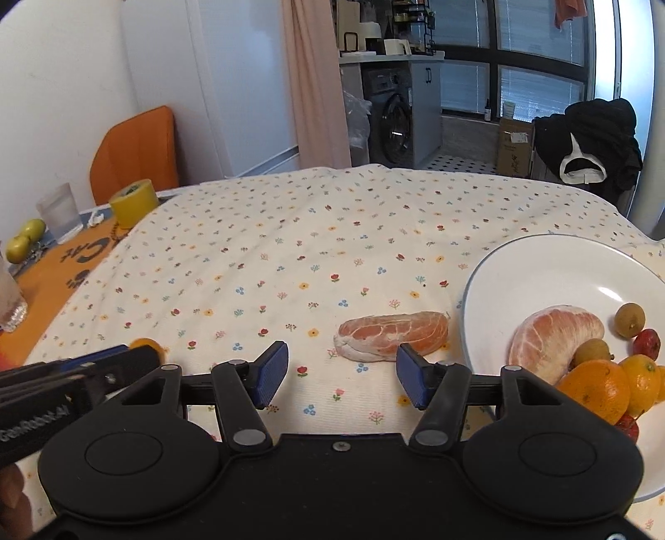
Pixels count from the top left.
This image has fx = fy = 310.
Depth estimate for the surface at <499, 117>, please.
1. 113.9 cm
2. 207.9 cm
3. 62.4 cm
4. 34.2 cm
2

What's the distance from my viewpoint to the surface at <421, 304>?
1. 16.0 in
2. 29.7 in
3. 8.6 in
3

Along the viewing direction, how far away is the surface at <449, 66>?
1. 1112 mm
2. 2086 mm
2

